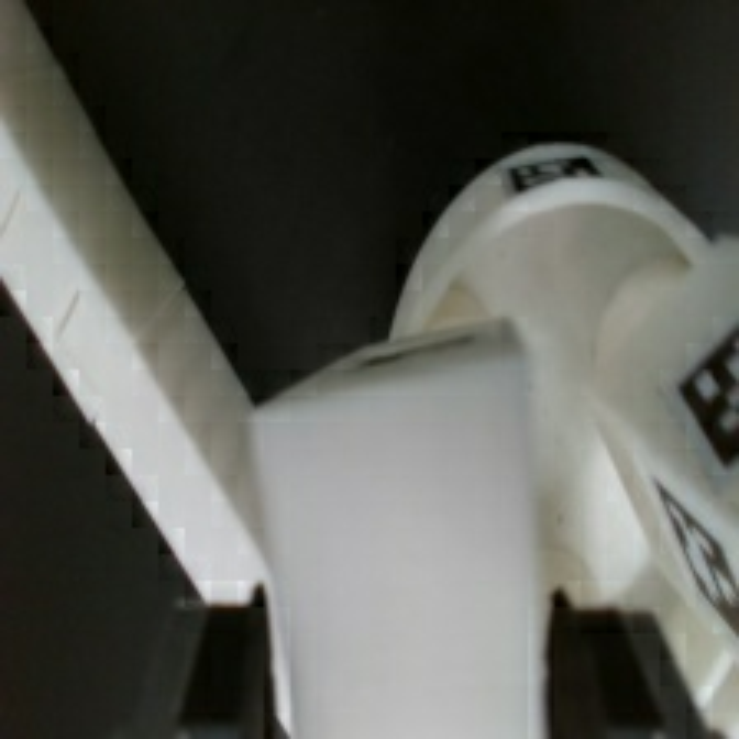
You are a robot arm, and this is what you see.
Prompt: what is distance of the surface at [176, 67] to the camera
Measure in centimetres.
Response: 16 cm.

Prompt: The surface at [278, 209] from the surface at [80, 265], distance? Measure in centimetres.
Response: 6 cm.

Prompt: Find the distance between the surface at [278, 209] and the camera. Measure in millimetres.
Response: 164 mm.

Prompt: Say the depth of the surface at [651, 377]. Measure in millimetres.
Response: 125 mm.

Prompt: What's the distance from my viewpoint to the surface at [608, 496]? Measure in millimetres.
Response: 161 mm.

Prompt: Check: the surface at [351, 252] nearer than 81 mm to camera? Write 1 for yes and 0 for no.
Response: 0

